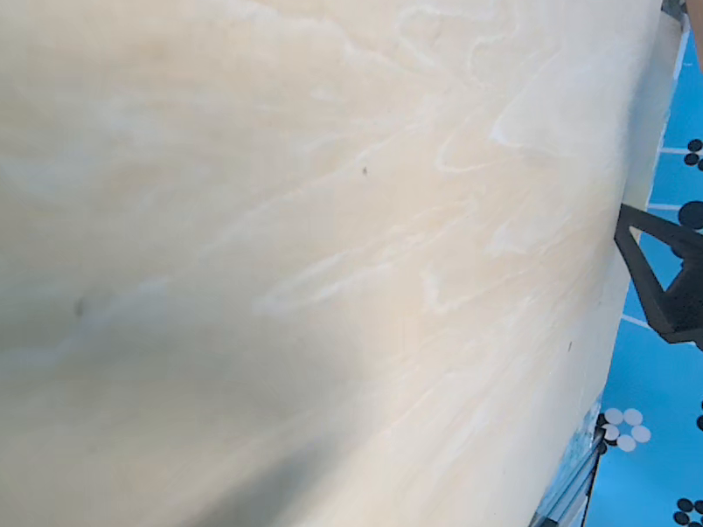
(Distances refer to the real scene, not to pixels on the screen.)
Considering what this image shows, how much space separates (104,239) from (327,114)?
0.160 ft

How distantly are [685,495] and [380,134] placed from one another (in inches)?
28.62

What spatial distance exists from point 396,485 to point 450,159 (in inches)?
3.33

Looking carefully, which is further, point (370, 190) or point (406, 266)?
point (406, 266)

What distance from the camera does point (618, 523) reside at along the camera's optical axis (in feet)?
2.425

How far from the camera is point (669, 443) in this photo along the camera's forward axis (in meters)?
0.715

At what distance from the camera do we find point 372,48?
116mm

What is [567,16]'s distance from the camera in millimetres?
250

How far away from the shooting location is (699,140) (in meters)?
0.708

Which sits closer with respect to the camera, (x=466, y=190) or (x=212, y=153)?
(x=212, y=153)

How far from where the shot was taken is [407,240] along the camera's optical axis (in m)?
0.144

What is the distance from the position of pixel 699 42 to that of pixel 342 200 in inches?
20.80

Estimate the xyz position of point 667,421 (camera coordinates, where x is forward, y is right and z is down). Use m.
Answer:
(0.714, 0.327, 0.161)

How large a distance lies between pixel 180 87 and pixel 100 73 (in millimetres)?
13

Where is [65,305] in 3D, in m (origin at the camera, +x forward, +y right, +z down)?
(0.070, -0.037, 0.005)

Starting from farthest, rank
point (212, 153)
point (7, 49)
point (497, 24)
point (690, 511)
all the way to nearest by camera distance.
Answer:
1. point (690, 511)
2. point (497, 24)
3. point (212, 153)
4. point (7, 49)

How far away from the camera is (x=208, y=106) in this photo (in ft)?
0.271

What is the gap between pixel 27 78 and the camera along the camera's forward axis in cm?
6.0

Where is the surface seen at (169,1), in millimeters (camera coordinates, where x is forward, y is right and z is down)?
(74, -24, -32)

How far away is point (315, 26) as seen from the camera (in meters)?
0.100

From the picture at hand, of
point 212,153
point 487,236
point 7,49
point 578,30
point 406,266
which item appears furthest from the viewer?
point 578,30
